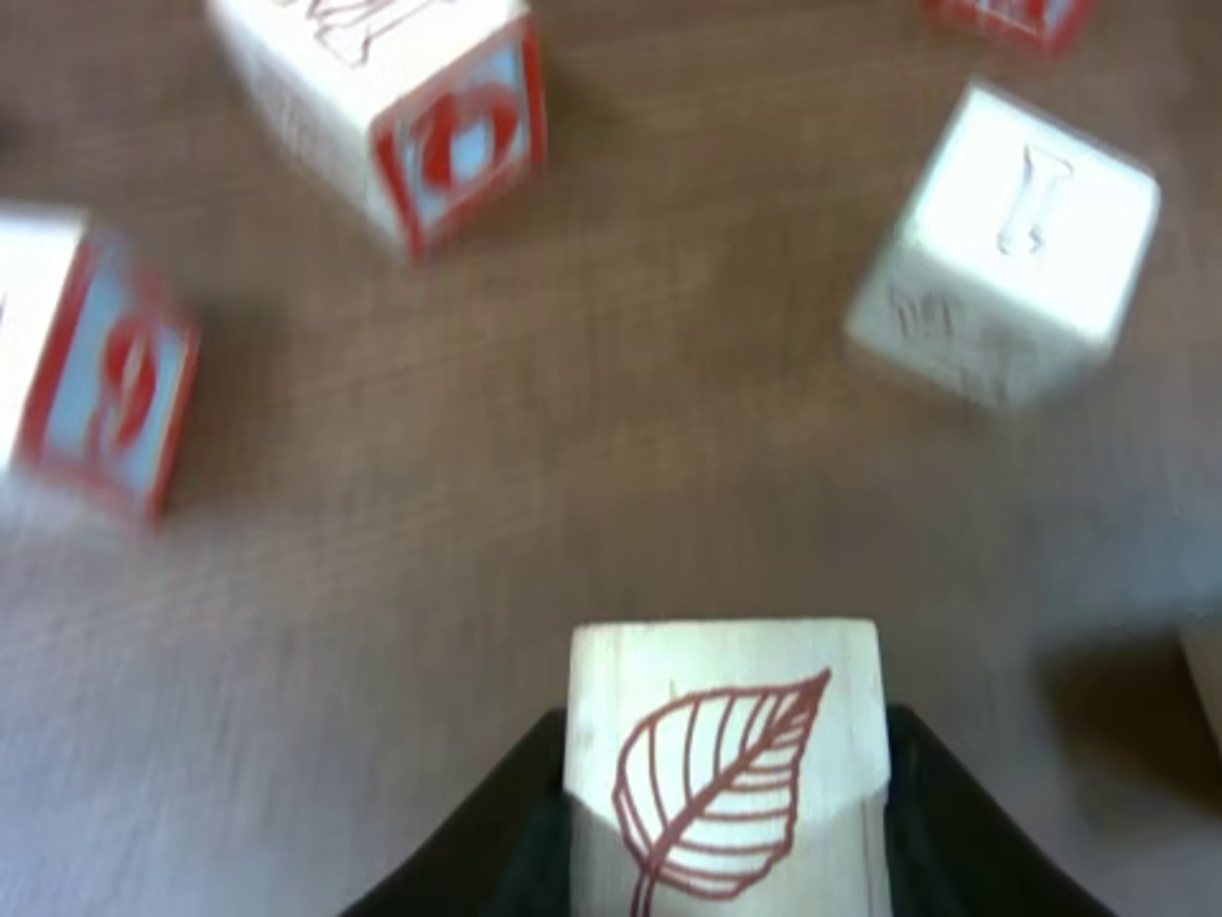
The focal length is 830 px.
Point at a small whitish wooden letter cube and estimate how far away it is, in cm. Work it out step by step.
Location: (994, 296)
Endpoints: (950, 387), (1083, 138)
Span in the image = sqrt((1083 - 950)^2 + (387 - 138)^2) = 282 px
True span: about 4.0 cm
Distance from the camera = focal length * true span / span in the image = 830 * 4.0 / 282 = 11.8 cm
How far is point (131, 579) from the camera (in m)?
0.111
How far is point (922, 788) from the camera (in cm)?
7.2
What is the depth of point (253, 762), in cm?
10.6
